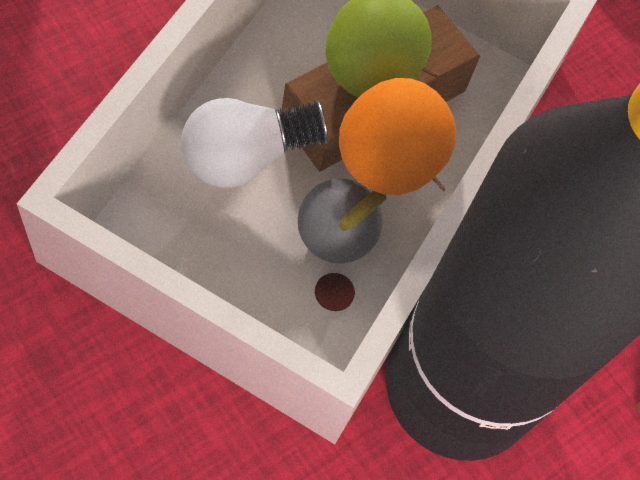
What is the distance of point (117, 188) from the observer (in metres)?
0.627

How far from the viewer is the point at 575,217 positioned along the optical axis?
1.185 ft

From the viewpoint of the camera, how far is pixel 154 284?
1.743 feet

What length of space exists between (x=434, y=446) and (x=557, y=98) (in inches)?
10.00

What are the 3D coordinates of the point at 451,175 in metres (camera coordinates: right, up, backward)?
(0.082, 0.040, -0.659)

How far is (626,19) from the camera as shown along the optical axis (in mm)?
728

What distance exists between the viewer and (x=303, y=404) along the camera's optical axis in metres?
0.555

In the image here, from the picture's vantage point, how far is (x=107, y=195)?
61.8 cm

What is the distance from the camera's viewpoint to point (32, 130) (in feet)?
2.111

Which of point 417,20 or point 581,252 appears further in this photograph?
point 417,20

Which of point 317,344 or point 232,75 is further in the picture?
point 232,75

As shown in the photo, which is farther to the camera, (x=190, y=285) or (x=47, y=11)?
(x=47, y=11)

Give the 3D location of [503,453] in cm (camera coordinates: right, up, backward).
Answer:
(10.3, -11.9, -59.2)

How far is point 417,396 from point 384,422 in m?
0.054

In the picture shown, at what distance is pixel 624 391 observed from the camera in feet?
2.018

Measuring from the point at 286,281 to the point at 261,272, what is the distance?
16mm

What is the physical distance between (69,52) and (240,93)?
0.365 ft

